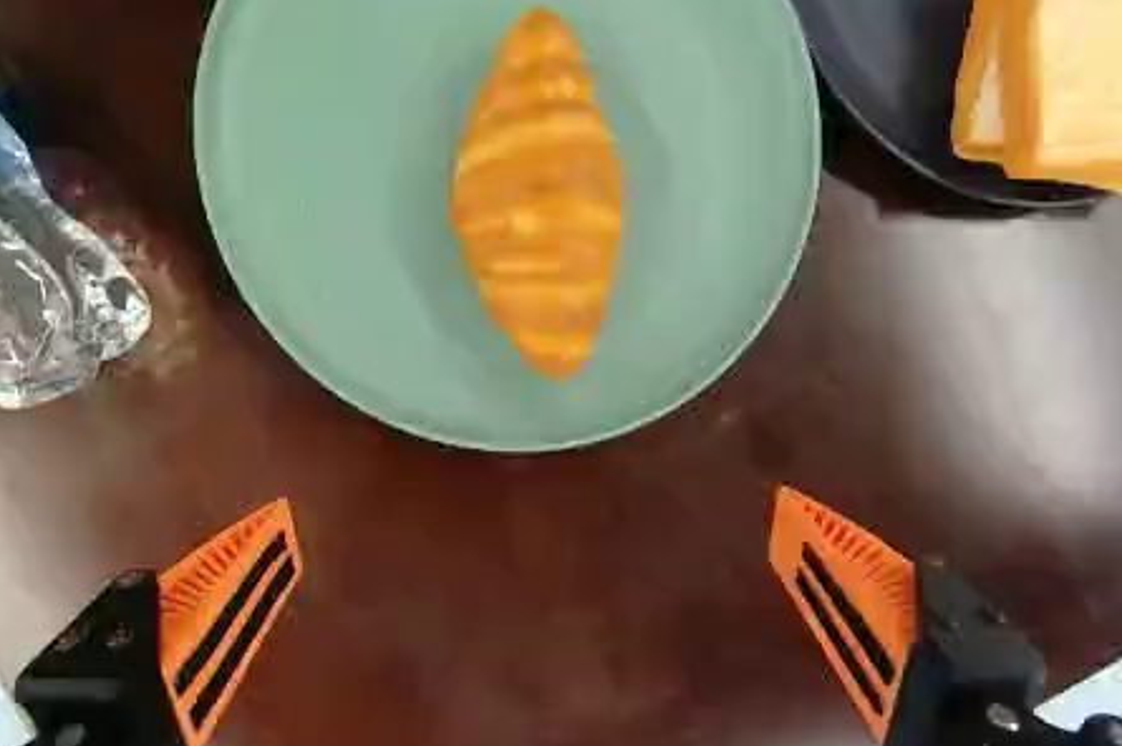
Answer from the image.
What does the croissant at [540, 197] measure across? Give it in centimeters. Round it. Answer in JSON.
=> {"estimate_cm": 6}
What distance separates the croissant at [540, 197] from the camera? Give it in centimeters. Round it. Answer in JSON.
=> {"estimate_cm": 22}
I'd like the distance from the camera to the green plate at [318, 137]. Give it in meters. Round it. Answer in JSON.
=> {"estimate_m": 0.25}
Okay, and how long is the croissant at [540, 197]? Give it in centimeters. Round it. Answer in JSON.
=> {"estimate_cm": 14}
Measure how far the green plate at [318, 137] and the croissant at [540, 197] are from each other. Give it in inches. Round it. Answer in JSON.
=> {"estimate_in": 4}
